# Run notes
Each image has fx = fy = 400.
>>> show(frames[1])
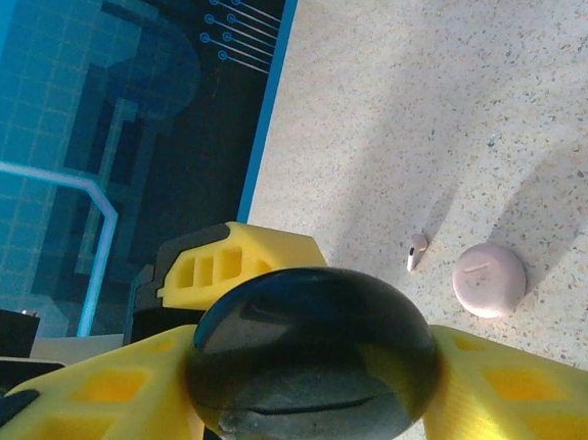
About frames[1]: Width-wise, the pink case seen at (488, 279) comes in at 0.048 meters.
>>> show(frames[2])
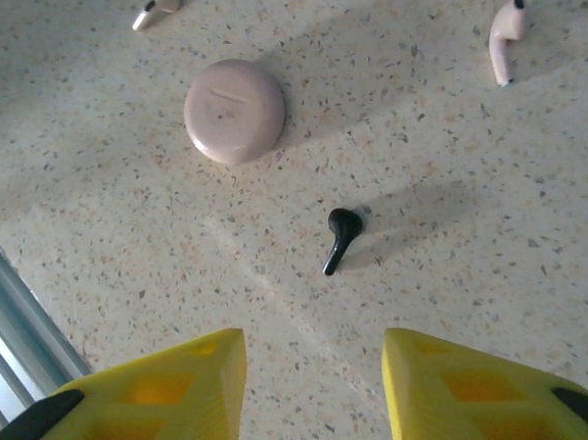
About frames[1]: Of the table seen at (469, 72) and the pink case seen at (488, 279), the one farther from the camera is the table.
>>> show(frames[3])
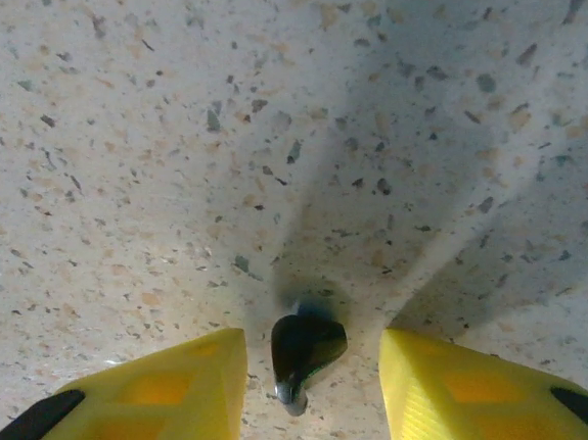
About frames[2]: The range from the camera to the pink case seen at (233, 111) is 0.182 meters.
